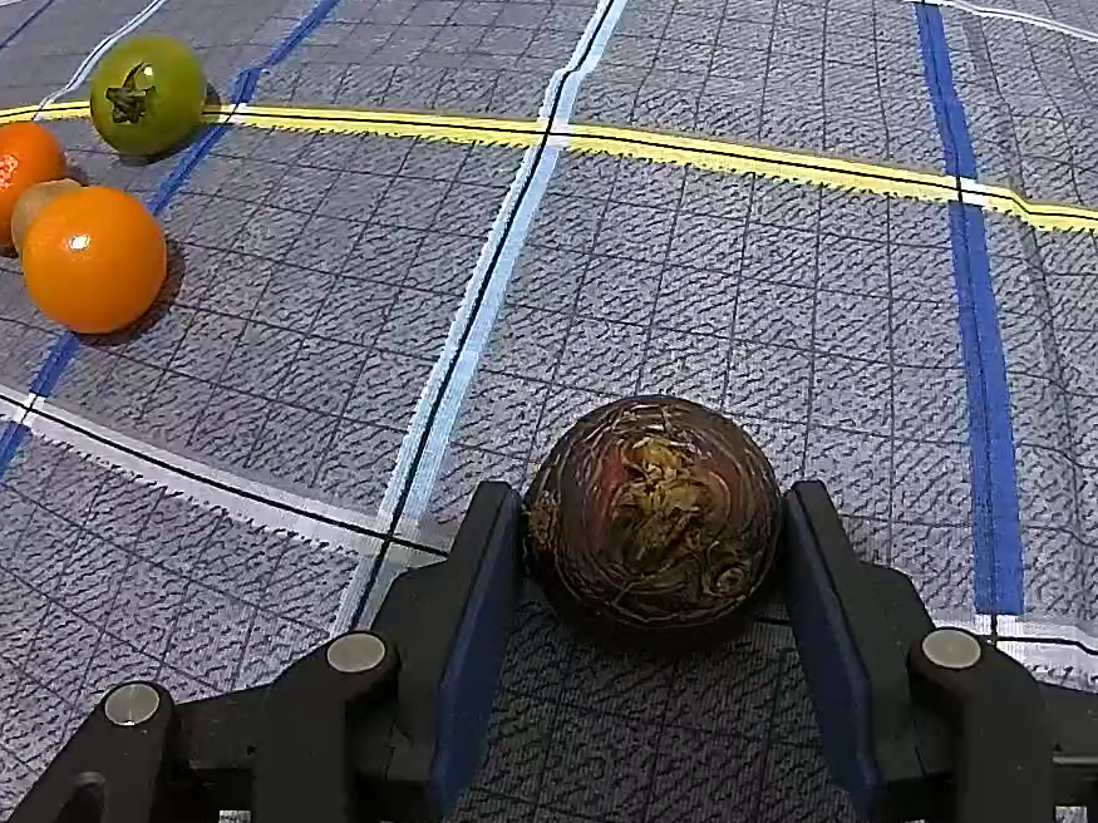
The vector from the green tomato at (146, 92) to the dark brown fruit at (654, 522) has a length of 182 mm.
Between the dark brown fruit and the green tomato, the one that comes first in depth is the dark brown fruit.
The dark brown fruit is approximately 37 mm in width.
